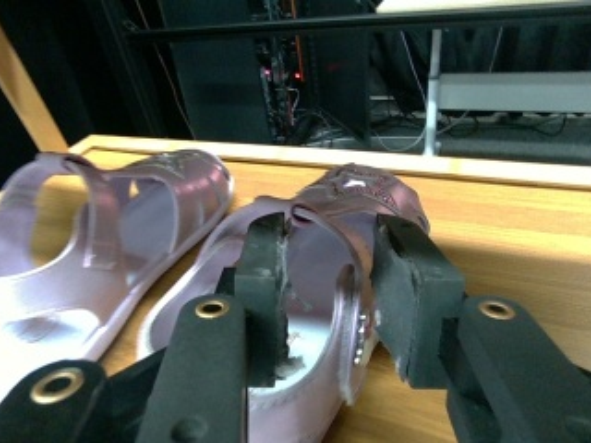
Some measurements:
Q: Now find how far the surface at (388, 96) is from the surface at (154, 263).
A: 80.8in
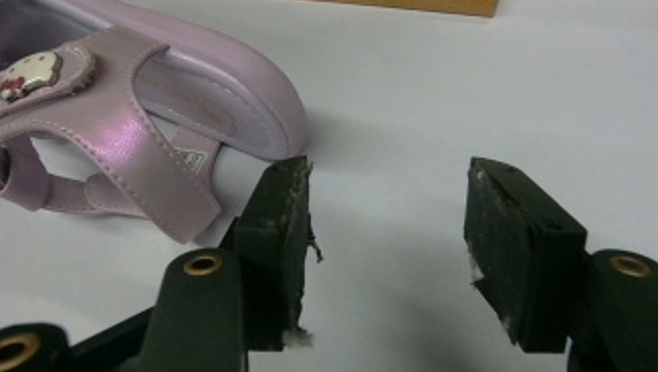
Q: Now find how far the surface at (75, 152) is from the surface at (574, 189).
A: 7.8in
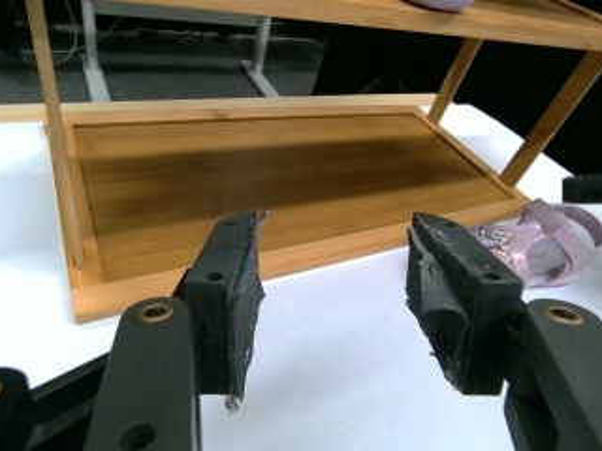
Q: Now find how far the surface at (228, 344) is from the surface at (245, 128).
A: 15.2in
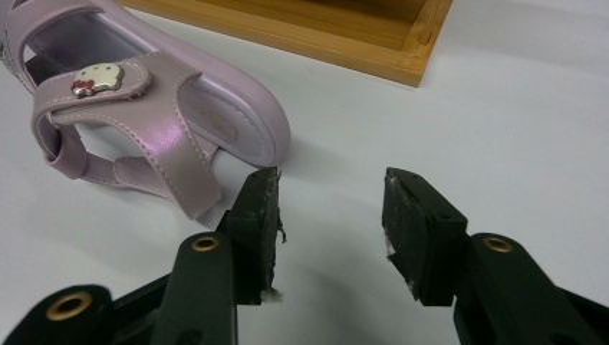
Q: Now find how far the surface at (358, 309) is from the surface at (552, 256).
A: 3.5in
